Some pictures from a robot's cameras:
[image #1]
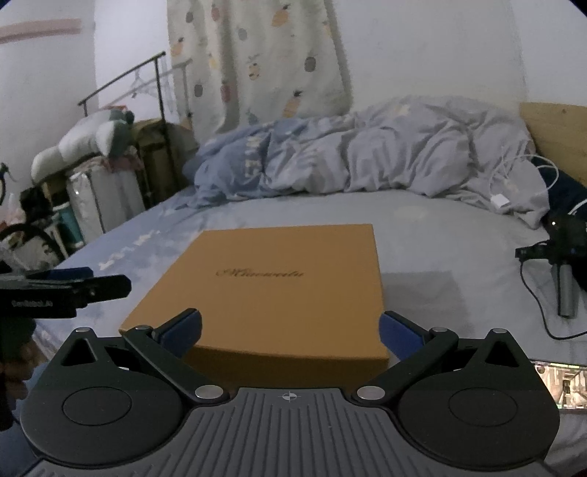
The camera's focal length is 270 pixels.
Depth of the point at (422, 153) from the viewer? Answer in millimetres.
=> approximately 862 mm
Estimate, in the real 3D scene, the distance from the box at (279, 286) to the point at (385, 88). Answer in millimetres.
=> approximately 1303 mm
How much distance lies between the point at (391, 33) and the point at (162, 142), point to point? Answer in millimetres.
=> approximately 1491 mm
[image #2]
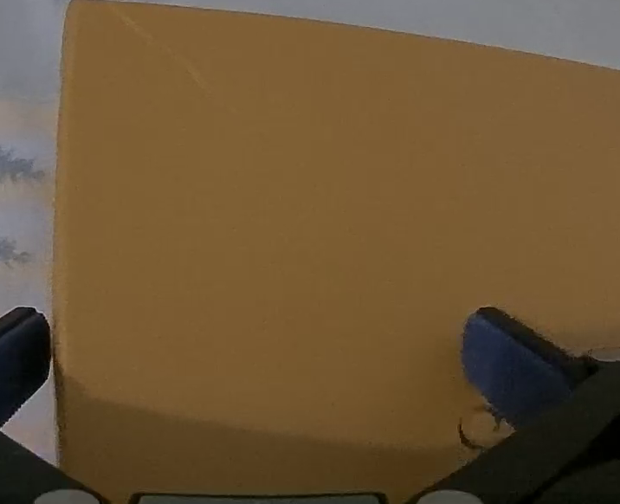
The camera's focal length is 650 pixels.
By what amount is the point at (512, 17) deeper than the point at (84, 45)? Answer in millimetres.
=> approximately 309 mm
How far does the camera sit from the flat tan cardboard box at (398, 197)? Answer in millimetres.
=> approximately 162 mm
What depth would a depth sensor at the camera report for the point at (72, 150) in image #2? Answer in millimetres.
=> approximately 139 mm
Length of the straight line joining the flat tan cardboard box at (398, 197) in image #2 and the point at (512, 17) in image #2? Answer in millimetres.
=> approximately 369 mm
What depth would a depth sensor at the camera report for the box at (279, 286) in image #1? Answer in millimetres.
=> approximately 298 mm
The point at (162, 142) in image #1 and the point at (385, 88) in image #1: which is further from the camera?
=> the point at (162, 142) in image #1
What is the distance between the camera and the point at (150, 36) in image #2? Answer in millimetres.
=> approximately 162 mm
